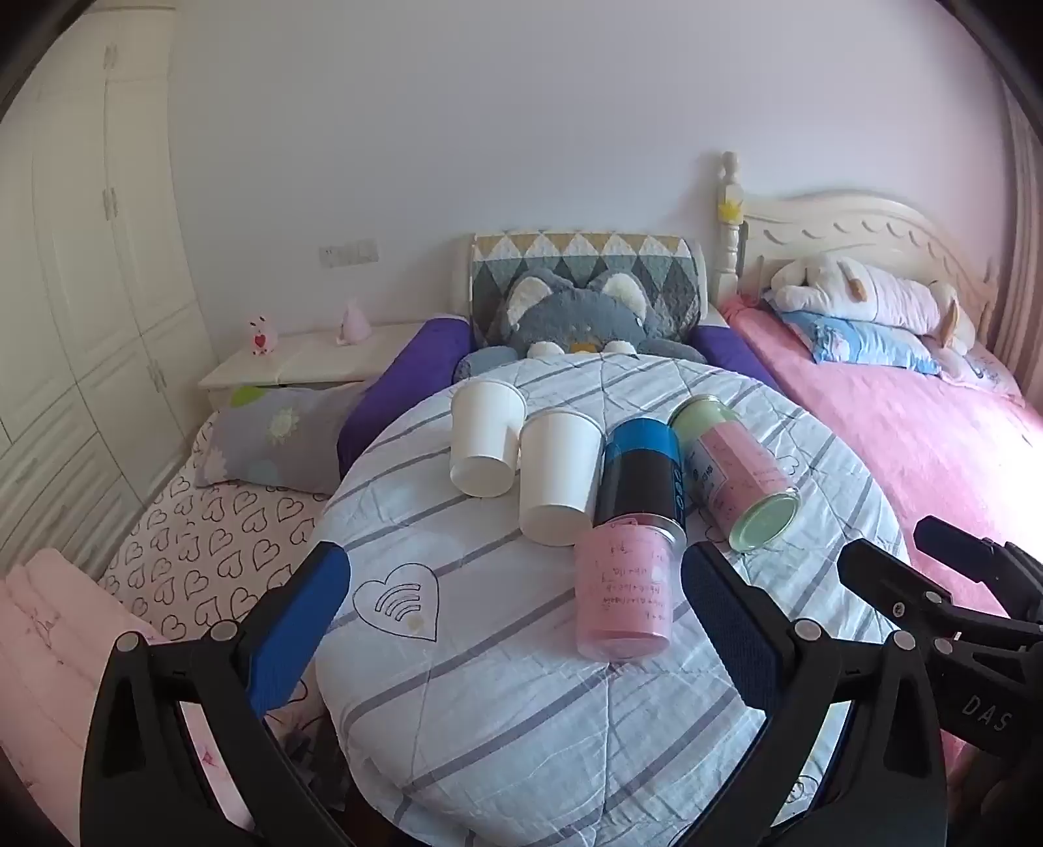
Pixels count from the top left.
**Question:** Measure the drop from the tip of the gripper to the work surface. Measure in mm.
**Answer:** 135 millimeters

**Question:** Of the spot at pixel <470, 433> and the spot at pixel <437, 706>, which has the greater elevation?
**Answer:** the spot at pixel <470, 433>

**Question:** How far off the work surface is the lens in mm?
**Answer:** 238 millimeters

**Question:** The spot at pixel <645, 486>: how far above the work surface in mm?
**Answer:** 54 millimeters

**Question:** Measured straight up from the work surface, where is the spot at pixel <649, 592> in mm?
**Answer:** 50 millimeters

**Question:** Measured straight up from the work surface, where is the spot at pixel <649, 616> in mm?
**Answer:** 47 millimeters

